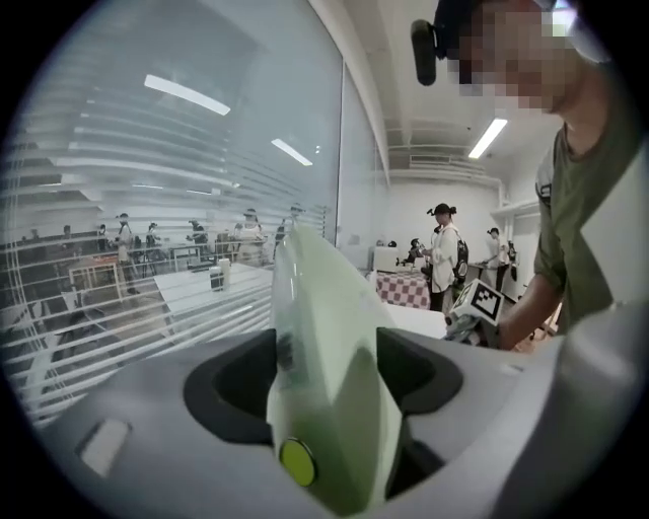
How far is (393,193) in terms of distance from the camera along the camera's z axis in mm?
3227

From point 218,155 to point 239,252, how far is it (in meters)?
0.204

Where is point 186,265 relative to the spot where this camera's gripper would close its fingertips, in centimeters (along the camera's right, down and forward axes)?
(-24.5, -3.9, 9.8)

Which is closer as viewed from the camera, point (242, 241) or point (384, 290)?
point (242, 241)

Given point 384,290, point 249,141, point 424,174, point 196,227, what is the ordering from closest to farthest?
1. point 196,227
2. point 249,141
3. point 384,290
4. point 424,174

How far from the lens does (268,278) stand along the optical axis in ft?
1.273

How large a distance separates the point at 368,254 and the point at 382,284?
32.3 cm

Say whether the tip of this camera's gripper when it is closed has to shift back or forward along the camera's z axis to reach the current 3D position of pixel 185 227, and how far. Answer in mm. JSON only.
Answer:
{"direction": "forward", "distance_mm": 91}

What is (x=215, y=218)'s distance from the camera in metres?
0.250

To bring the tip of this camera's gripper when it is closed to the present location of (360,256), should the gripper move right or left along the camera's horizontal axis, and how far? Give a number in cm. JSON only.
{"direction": "right", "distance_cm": 27.3}

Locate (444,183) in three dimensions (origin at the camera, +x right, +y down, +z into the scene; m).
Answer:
(2.676, -1.633, 2.716)

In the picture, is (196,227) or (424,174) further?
(424,174)

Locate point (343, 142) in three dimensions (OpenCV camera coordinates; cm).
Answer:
(9.4, -59.0, 67.7)

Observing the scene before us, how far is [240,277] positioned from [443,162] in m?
3.755

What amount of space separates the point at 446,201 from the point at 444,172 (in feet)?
2.221

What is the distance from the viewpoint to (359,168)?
3.208 feet

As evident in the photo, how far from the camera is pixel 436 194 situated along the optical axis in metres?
2.824

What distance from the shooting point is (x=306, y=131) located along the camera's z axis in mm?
432

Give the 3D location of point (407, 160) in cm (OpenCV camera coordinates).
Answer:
(175.1, -205.7, 271.9)

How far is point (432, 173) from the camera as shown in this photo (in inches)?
97.97

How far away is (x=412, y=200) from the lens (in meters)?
3.069

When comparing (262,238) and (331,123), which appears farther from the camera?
(331,123)

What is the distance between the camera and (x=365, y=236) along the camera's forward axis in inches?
50.76

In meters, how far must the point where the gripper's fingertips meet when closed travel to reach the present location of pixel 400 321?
0.580

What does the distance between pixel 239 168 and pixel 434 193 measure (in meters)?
3.876

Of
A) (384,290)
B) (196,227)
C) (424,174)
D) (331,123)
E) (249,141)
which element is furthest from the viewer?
(424,174)

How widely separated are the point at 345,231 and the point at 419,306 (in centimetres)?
104.5
